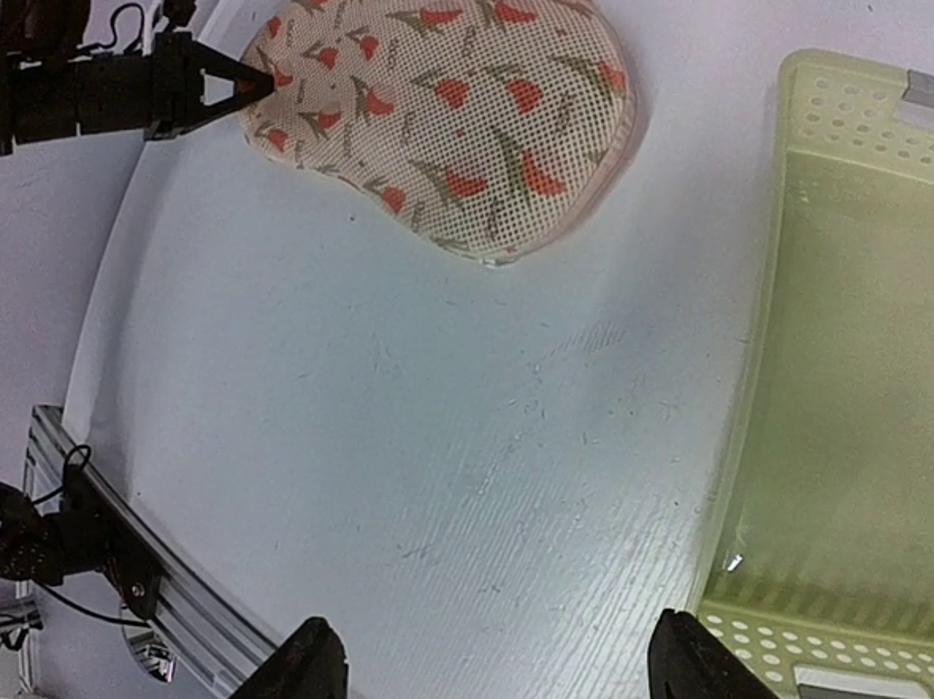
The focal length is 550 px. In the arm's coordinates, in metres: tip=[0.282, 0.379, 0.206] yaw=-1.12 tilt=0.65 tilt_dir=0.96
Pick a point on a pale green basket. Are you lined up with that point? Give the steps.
Pale green basket: pixel (861, 560)
Where the gripper would land if lowered straight down: (630, 499)
Error right in the image ~ 0.135 m
Error up in the image ~ -0.040 m
Image right, in the arm's axes = (cos(yaw), sin(yaw)) = (cos(-1.12), sin(-1.12)) = (0.436, -0.900)
Image up, in the arm's axes = (-sin(yaw), cos(yaw)) = (0.900, 0.436)
Move = error right * image right + error up * image up = 0.135 * (0.436, -0.900) + (-0.040) * (0.900, 0.436) = (0.023, -0.139) m
Target = tip + move = (0.282, 0.379) + (0.023, -0.139) = (0.305, 0.240) m
Length of the move = sqrt(0.023**2 + (-0.139)**2) = 0.141 m
Lined up (within 0.02 m)? 0.141 >= 0.02, so no
